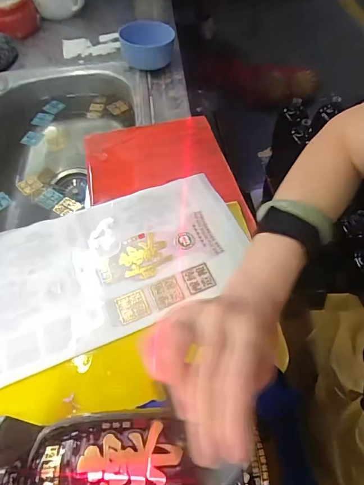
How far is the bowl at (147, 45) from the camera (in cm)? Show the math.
Edge pixels: (119, 38), (175, 38)
True span: about 11.2 cm
Apparent span = 175 - 119 = 56 px
Focal length: about 350 px
Depth = focal length * true span / apparent span = 350 * 11.2 / 56 = 70.0 cm
